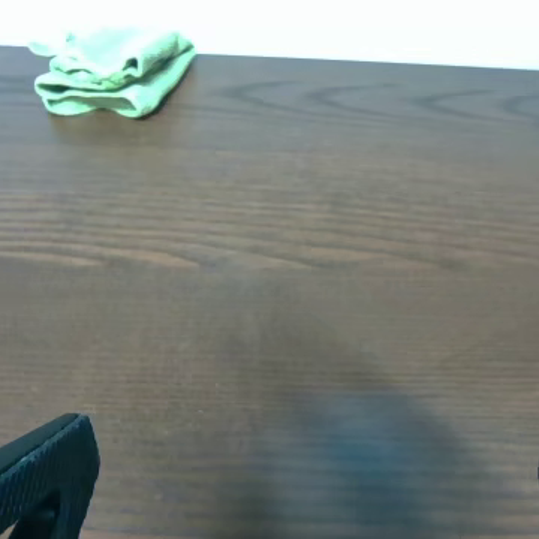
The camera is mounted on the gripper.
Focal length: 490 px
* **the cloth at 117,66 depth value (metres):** 0.43
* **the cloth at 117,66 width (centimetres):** 12
